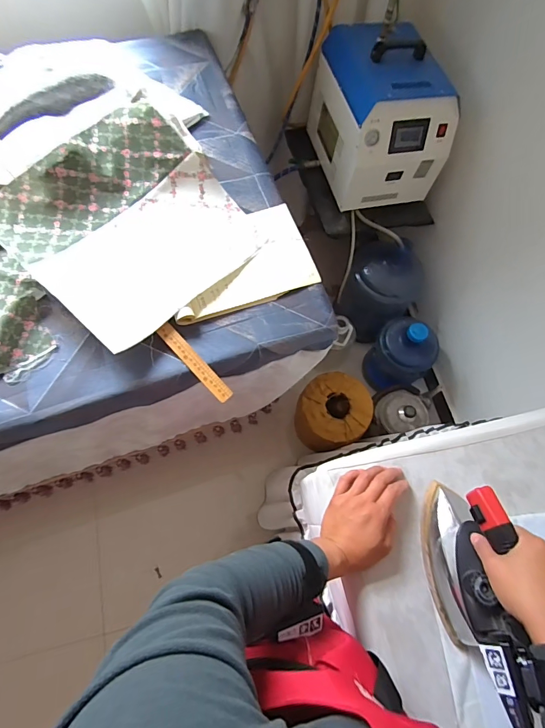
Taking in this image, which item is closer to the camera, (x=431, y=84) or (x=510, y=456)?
(x=510, y=456)

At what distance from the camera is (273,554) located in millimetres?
418

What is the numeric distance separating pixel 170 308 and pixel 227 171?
1.160ft

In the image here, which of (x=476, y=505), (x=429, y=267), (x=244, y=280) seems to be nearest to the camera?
(x=476, y=505)

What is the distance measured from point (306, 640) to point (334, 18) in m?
1.371

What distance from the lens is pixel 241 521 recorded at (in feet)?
4.844

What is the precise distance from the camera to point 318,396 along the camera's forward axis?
1.173 m

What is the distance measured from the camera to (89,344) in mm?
654

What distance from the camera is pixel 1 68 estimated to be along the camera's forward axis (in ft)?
2.456

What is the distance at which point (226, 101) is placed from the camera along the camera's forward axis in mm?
883

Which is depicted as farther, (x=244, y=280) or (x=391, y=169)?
(x=391, y=169)

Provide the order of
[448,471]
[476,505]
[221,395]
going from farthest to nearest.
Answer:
[221,395]
[448,471]
[476,505]

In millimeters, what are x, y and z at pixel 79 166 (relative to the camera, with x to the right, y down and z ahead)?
(-333, -341, 668)

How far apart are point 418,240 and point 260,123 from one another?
66.9 centimetres

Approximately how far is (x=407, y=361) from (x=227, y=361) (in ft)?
2.573

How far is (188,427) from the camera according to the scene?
93.1 cm

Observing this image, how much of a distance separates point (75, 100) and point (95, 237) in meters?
0.274

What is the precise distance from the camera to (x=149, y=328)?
25.15 inches

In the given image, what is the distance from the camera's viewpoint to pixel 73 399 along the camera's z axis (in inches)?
24.63

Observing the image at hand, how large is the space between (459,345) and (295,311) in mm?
855

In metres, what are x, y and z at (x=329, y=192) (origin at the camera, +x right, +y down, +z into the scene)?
(0.177, -0.534, 1.206)

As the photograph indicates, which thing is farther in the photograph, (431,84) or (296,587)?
(431,84)

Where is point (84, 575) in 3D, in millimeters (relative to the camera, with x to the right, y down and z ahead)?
(-595, 669, 1223)
